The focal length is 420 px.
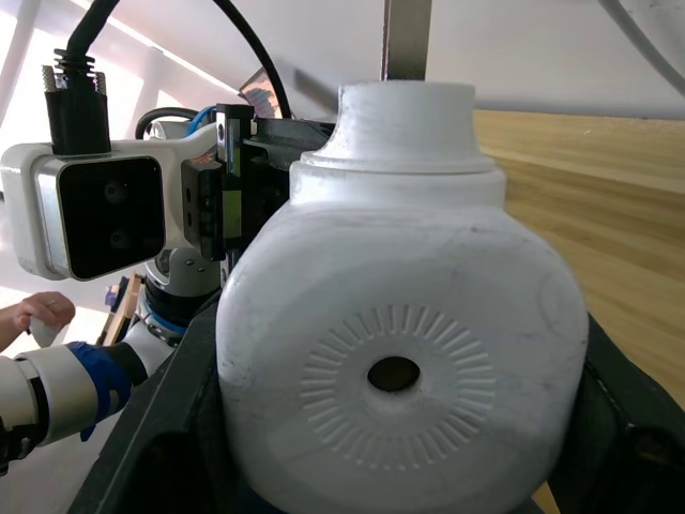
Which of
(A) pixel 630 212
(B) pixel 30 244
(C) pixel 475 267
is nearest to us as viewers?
(C) pixel 475 267

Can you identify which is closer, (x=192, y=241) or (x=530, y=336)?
(x=530, y=336)

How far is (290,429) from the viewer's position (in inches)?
2.60

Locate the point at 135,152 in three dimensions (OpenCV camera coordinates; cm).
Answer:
(-8.0, -4.0, 16.0)

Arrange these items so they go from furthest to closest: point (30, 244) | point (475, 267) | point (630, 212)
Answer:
point (630, 212)
point (30, 244)
point (475, 267)

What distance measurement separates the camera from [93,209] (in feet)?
0.471

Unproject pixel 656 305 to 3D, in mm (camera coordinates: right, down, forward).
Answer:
(218, 35, 287)

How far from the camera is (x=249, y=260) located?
2.50 inches

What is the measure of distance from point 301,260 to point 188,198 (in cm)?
11.9

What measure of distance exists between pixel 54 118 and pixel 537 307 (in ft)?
0.513

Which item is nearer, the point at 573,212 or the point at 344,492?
the point at 344,492

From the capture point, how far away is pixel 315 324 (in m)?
0.061

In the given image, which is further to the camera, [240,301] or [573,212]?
[573,212]

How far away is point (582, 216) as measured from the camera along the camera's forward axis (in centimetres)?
35.2

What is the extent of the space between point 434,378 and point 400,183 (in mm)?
30

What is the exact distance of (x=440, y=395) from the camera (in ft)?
0.215

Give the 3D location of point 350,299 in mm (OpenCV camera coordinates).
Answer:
(1, 6, 61)

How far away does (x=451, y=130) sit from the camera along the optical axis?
65 mm

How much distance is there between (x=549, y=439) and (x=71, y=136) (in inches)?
6.32

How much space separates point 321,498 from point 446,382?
0.028 m

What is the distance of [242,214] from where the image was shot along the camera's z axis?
154 millimetres

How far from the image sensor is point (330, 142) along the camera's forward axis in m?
0.071

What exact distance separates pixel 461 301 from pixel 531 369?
16 millimetres
